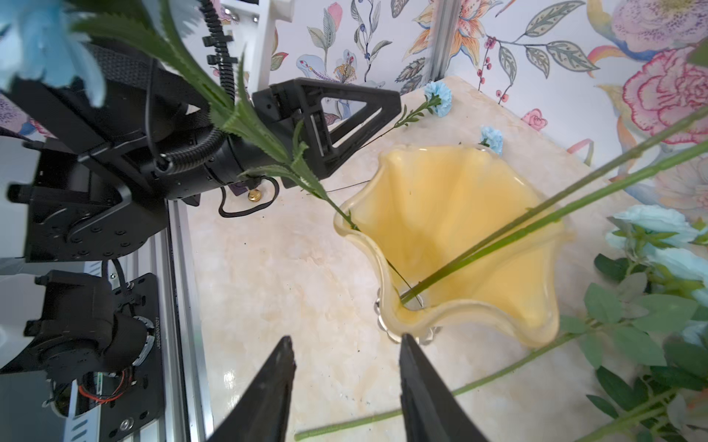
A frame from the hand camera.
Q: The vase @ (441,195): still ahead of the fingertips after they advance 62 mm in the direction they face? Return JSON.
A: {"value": true}
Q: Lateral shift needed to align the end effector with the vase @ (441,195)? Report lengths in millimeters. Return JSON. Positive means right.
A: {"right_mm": 83}
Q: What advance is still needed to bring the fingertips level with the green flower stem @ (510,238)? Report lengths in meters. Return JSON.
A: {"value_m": 0.091}
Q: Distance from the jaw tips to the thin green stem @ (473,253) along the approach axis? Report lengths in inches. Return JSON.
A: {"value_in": 4.4}
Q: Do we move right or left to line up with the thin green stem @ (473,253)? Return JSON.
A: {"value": "right"}
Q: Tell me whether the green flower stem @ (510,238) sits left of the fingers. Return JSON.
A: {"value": false}
